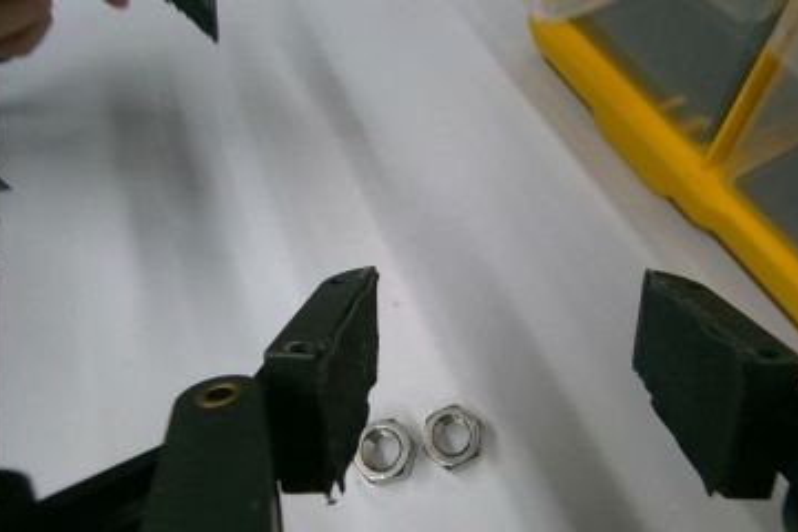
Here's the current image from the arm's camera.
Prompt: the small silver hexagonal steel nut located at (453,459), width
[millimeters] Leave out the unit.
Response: 22

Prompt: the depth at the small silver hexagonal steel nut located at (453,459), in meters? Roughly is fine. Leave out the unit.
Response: 0.18

